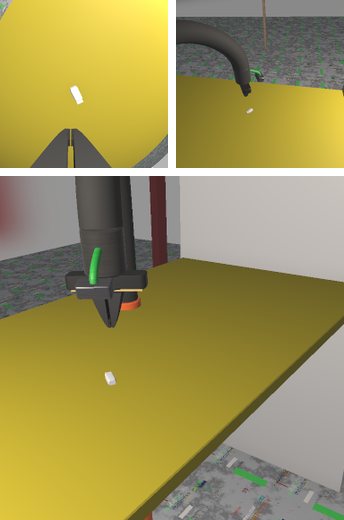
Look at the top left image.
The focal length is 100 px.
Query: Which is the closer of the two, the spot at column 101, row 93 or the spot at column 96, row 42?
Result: the spot at column 96, row 42
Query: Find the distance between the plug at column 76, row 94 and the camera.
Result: 19.8 centimetres
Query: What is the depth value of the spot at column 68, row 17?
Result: 16.8 centimetres
